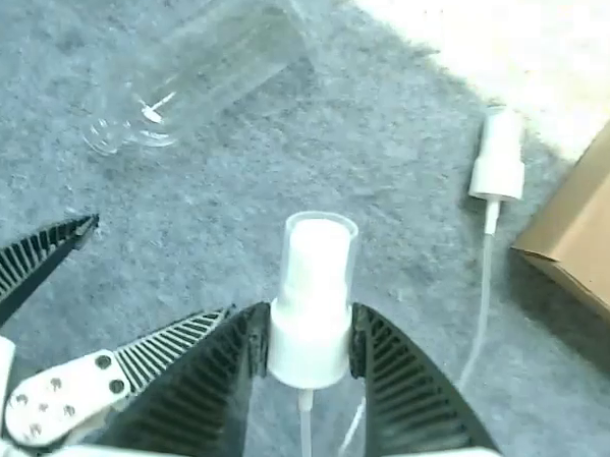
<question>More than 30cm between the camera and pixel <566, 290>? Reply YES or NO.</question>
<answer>NO</answer>
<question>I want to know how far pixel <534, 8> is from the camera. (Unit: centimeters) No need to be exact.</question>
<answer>22cm</answer>
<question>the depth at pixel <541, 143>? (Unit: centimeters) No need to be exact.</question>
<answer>22cm</answer>
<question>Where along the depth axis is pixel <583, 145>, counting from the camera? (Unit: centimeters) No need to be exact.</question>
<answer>21cm</answer>
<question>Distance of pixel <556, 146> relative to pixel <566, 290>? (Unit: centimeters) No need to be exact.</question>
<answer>7cm</answer>
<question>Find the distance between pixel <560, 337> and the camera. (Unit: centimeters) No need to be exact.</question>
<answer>22cm</answer>
